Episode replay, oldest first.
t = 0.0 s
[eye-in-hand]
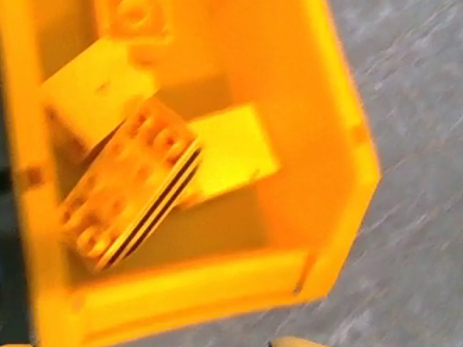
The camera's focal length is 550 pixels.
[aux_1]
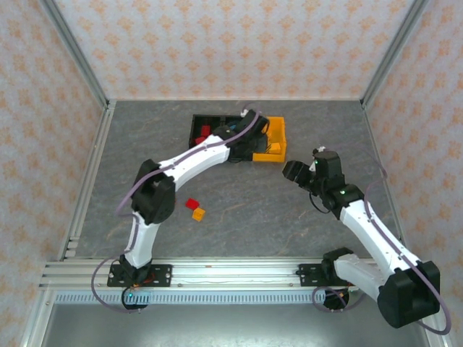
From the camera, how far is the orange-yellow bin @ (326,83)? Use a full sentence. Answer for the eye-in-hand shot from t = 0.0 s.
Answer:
The z-distance from the camera to the orange-yellow bin @ (326,83) is 20.6 centimeters.
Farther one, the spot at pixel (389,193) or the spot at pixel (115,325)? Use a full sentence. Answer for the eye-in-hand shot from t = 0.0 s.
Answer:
Comparing the spot at pixel (115,325) and the spot at pixel (389,193), the more distant object is the spot at pixel (389,193).
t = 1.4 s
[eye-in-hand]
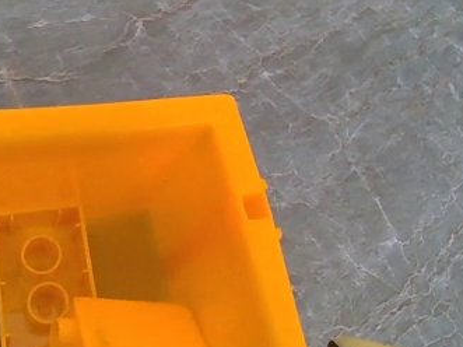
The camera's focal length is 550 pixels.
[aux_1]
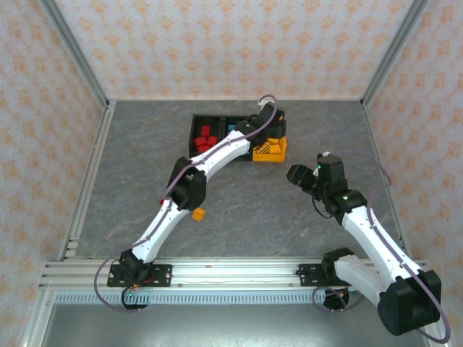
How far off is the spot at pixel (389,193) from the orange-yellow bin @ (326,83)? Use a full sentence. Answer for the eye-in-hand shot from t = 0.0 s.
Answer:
The orange-yellow bin @ (326,83) and the spot at pixel (389,193) are 11.2 centimeters apart.
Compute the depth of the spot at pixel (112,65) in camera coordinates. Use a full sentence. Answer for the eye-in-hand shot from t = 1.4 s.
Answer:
The z-distance from the camera to the spot at pixel (112,65) is 24.2 centimeters.
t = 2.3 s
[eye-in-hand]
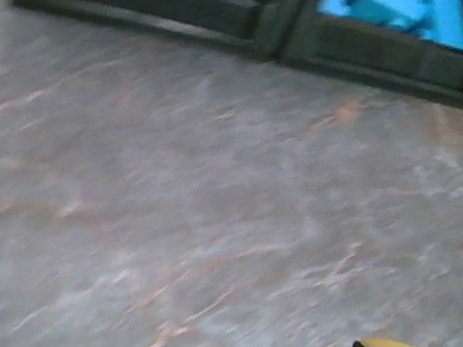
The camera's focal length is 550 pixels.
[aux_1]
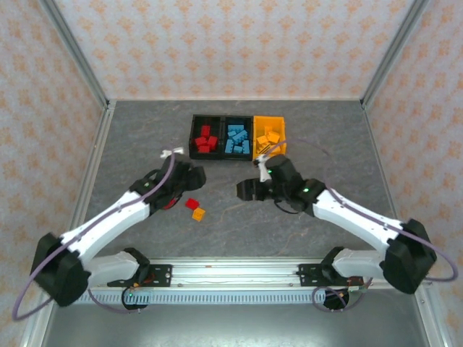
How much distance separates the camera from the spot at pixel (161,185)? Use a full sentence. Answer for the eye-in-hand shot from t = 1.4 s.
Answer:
The camera is separated from the spot at pixel (161,185) by 18.7 centimeters.
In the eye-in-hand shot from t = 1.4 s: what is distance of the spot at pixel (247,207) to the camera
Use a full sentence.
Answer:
The spot at pixel (247,207) has a depth from the camera of 15.1 centimeters.
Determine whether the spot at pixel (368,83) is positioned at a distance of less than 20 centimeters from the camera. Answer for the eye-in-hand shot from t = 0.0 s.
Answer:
No
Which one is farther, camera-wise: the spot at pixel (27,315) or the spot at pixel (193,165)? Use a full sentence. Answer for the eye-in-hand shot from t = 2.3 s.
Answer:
For the spot at pixel (27,315) versus the spot at pixel (193,165), the deeper object is the spot at pixel (193,165).
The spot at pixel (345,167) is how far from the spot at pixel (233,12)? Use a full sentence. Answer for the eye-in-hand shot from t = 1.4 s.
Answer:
The Euclidean distance from the spot at pixel (233,12) to the spot at pixel (345,167) measures 9.5 centimeters.
